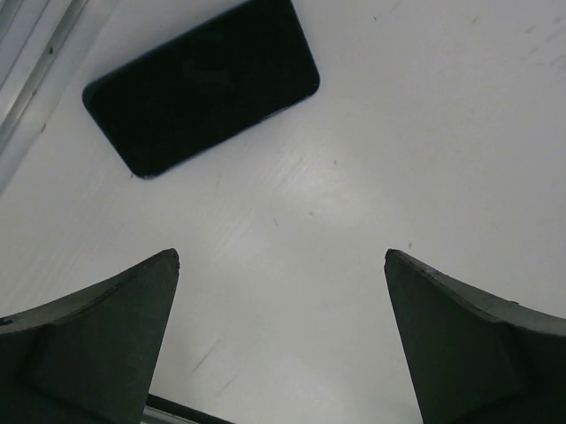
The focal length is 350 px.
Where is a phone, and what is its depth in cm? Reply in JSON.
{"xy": [202, 84], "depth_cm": 22.6}
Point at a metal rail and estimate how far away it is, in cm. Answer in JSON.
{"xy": [26, 53], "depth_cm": 21.1}
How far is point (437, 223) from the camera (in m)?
0.32
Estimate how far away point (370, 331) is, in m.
0.36
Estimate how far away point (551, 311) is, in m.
0.40
